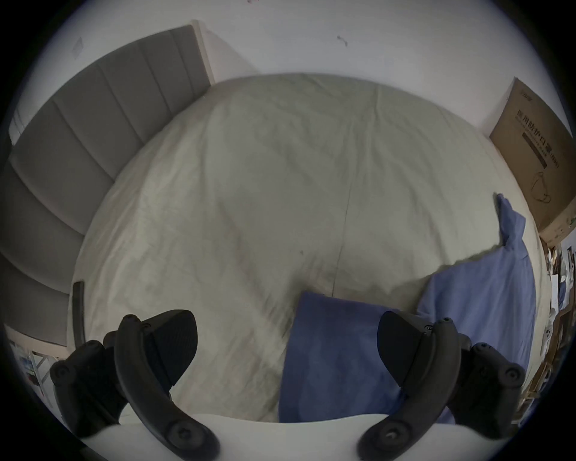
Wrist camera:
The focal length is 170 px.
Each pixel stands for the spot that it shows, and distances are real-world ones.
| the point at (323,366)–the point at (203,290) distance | 139 mm |
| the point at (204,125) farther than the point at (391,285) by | 171 mm |
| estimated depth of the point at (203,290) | 157 mm |
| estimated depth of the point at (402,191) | 196 mm |
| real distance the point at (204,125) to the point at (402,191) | 417 mm |
